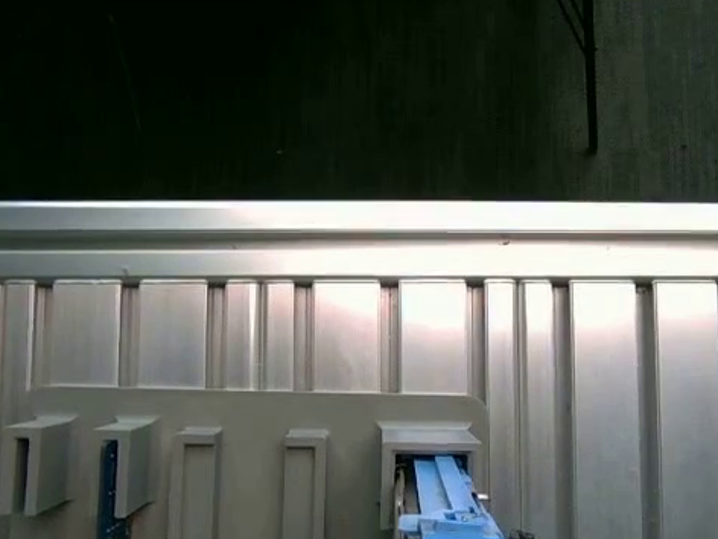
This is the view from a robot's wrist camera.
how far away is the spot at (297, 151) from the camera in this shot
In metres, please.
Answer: 1.130 metres
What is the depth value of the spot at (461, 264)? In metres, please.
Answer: 0.276 metres
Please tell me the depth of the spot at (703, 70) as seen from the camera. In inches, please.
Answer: 44.2 inches
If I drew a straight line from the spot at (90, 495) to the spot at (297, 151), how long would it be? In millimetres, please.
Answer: 925 millimetres
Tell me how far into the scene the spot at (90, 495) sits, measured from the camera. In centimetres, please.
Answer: 26.0 centimetres
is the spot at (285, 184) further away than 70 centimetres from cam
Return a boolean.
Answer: true
